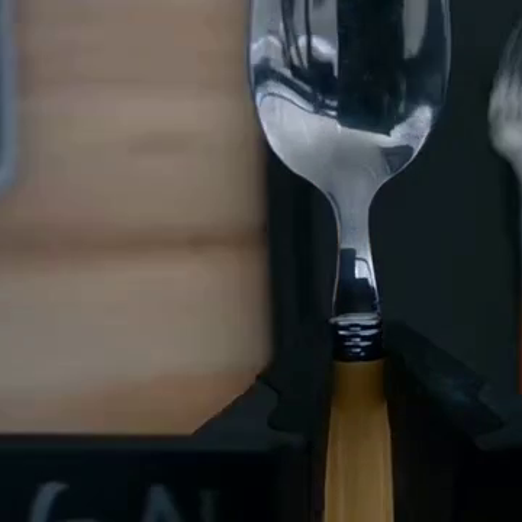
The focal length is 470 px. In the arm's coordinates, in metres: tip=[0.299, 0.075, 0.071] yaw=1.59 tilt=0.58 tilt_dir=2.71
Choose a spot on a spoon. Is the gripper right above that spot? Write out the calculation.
Spoon: pixel (347, 55)
Where the gripper would land: (280, 347)
Gap right in the picture ≈ -0.003 m
Gap up in the picture ≈ 0.073 m
Picture right, in the arm's axes = (cos(yaw), sin(yaw)) = (cos(1.59), sin(1.59)) = (-0.019, 1.000)
Picture up, in the arm's axes = (-sin(yaw), cos(yaw)) = (-1.000, -0.019)
Move = gap right × picture right + gap up × picture up = -0.003 × (-0.019, 1.000) + 0.073 × (-1.000, -0.019) = (-0.073, -0.004) m
New position = tip + move = (0.299, 0.075) + (-0.073, -0.004) = (0.226, 0.071) m
Length of the move = √((-0.073)² + (-0.004)²) = 0.073 m
Lined up (within 0.02 m)? 0.073 ≥ 0.02, so no
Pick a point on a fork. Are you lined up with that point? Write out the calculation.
Fork: pixel (511, 115)
Where the gripper would land: (280, 347)
Gap right in the picture ≈ 0.111 m
Gap up in the picture ≈ 0.113 m
Picture right, in the arm's axes = (cos(yaw), sin(yaw)) = (cos(1.59), sin(1.59)) = (-0.019, 1.000)
Picture up, in the arm's axes = (-sin(yaw), cos(yaw)) = (-1.000, -0.019)
Move = gap right × picture right + gap up × picture up = 0.111 × (-0.019, 1.000) + 0.113 × (-1.000, -0.019) = (-0.115, 0.109) m
New position = tip + move = (0.299, 0.075) + (-0.115, 0.109) = (0.184, 0.184) m
Length of the move = √((-0.115)² + 0.109²) = 0.158 m
Lined up (within 0.02 m)? 0.158 ≥ 0.02, so no
